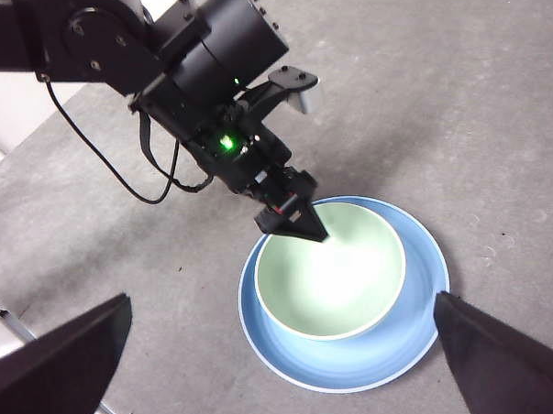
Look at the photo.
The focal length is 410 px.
**Question:** How much distance separates the camera from the bowl at (335, 273), in millimetres? Digits only.
**Answer:** 421

**Question:** Who's closer to the camera, the spot at (73, 314) or the plate at (348, 364)?
**Answer:** plate at (348, 364)

**Question:** Of the spot at (53, 300) and the spot at (220, 150), which is a longer way from the camera?
**Answer:** spot at (53, 300)

**Question:** depth from camera for the spot at (370, 222)
Report lengths in millimetres. Digits only.
**Answer:** 396

**Question:** Straight-line distance, the bowl at (335, 273) to the plate at (348, 364), in millimetres? Digits only.
**Answer:** 91

**Question:** Does the spot at (334, 232) lie beyond 700 mm of the camera? (Y/N)
**Answer:** N.

**Question:** If I'm looking through this camera, how far away is the spot at (533, 13), in millimetres? Digits only.
**Answer:** 571

**Question:** What distance separates the spot at (220, 150) from the spot at (334, 232), in millimetres? Digits only.
**Answer:** 172

